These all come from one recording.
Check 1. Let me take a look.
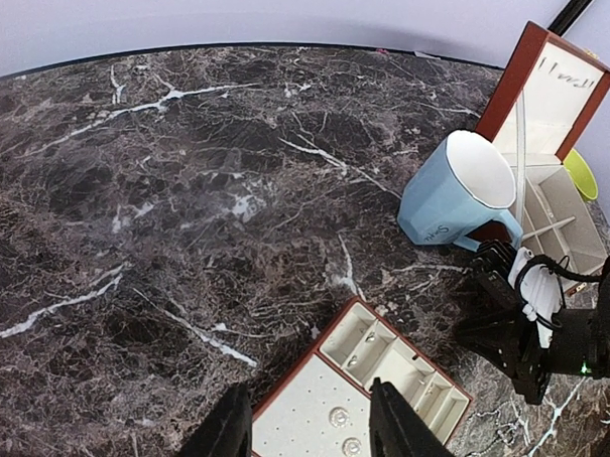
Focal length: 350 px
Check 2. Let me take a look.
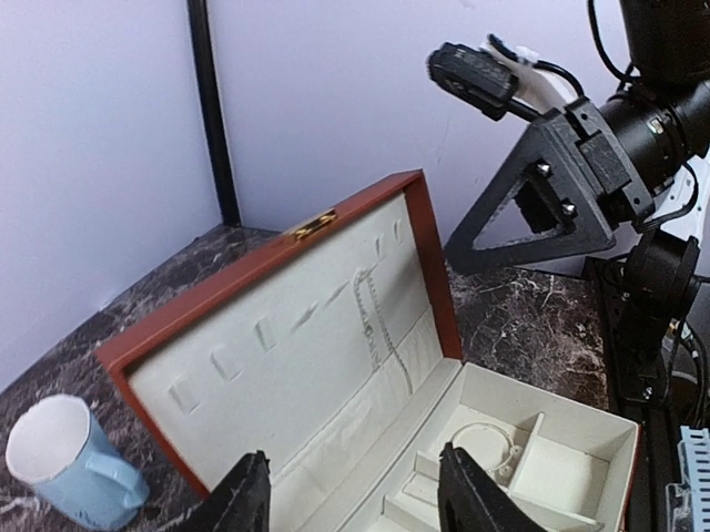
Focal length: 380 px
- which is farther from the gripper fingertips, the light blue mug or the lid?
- the light blue mug
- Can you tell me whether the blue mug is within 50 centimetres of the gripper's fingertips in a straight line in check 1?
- yep
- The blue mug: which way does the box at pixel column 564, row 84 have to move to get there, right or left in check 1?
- left
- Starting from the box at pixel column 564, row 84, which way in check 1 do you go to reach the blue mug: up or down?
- down
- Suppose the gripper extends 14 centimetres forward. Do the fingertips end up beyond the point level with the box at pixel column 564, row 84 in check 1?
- nope
